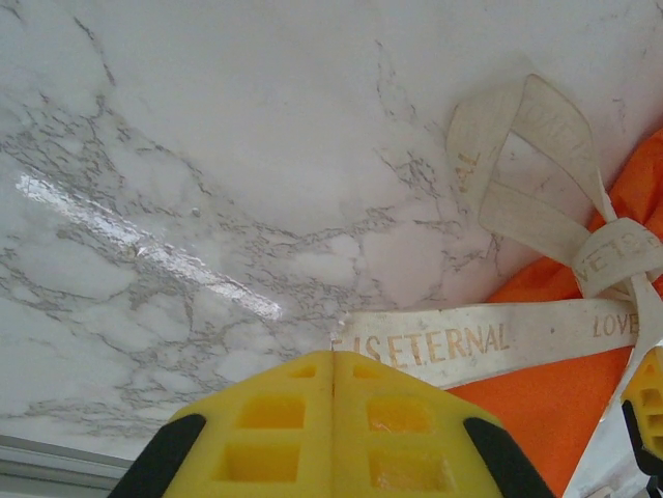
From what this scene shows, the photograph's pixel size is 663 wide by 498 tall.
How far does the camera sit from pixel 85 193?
144 millimetres

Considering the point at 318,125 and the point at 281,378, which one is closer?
the point at 281,378

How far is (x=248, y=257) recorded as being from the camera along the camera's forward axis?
0.179 meters

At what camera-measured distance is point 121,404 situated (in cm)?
19.6

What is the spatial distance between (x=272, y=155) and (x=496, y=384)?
0.160 meters

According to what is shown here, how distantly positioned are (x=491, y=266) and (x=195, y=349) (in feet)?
0.551

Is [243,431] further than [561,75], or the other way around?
[561,75]

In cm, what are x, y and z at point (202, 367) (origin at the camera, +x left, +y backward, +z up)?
(6.4, -20.2, -6.0)

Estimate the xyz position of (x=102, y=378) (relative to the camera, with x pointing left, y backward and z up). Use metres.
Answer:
(0.105, -0.185, -0.060)

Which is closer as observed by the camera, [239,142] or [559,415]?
[239,142]

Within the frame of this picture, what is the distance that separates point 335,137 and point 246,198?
44mm

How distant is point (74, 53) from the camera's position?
4.85 inches

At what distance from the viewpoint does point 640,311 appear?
0.610 feet

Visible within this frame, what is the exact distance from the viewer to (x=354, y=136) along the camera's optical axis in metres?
0.167

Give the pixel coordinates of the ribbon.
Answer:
(435, 343)

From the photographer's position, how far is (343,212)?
184 mm

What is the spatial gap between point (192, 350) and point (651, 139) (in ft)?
0.855

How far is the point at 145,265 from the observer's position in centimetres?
16.5
